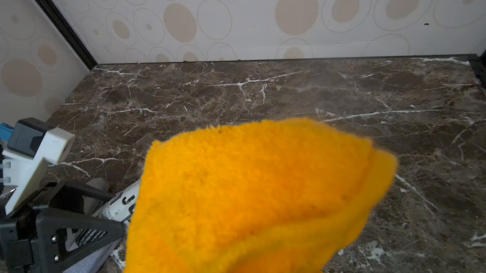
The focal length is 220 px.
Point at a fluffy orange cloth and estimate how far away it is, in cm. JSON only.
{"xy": [258, 196], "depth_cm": 7.3}
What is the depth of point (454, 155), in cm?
36.7
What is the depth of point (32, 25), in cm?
68.3
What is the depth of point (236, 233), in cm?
7.1
